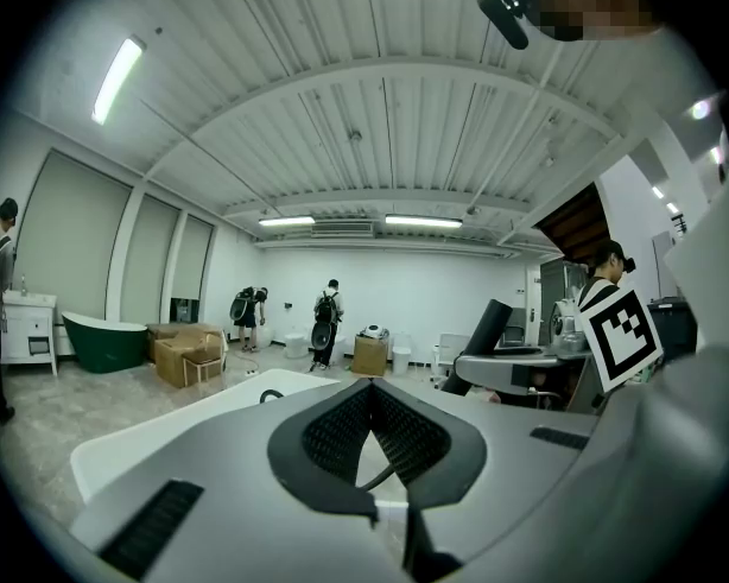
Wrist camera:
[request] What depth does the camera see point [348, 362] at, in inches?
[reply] Approximately 142.6 in.
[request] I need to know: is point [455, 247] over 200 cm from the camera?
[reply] Yes.
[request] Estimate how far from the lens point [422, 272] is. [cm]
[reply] Approximately 382.9 cm.
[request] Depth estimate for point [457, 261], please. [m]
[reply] Approximately 3.733 m.
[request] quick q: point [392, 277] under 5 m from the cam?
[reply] Yes.
